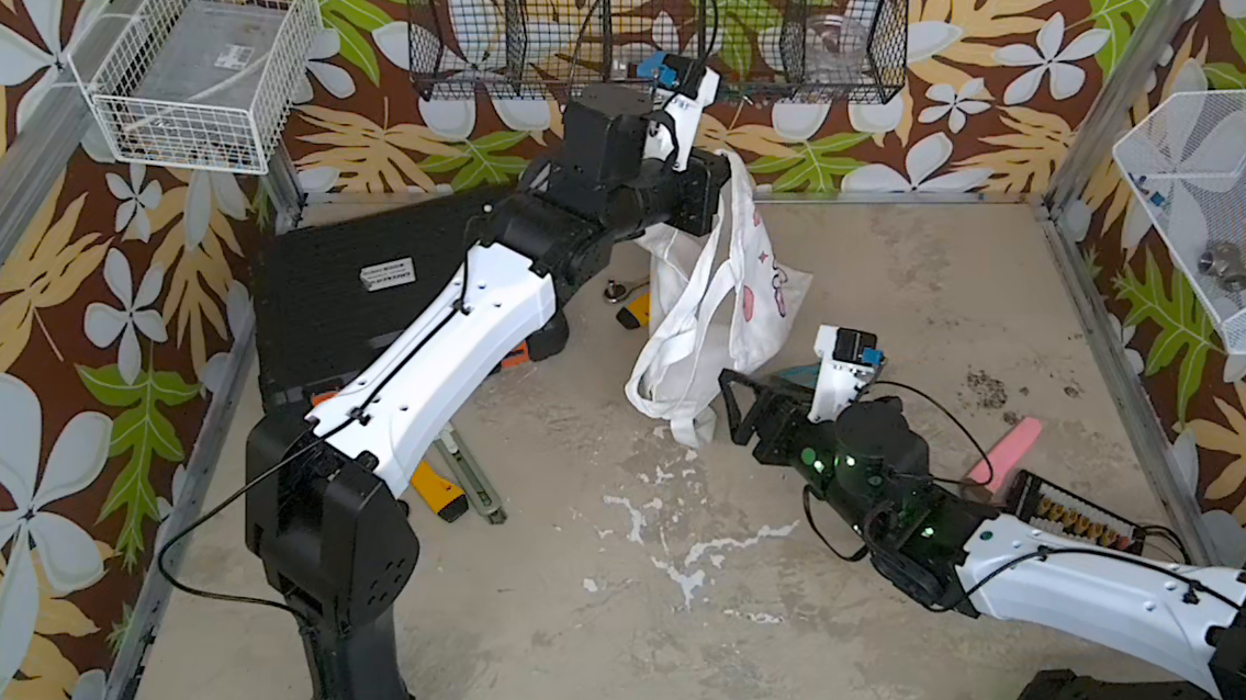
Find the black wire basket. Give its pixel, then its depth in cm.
(761, 13), 99.3 cm
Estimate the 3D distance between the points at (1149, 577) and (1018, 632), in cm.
38.8
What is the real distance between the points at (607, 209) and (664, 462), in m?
0.43
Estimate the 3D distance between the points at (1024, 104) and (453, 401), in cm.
96.5
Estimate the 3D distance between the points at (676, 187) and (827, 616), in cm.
49.5
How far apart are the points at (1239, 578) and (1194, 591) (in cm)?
2.6
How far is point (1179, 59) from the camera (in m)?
1.01
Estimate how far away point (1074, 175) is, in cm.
122.0
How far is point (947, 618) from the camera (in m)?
0.85
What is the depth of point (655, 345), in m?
0.82
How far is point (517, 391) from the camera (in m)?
1.02
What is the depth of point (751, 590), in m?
0.87
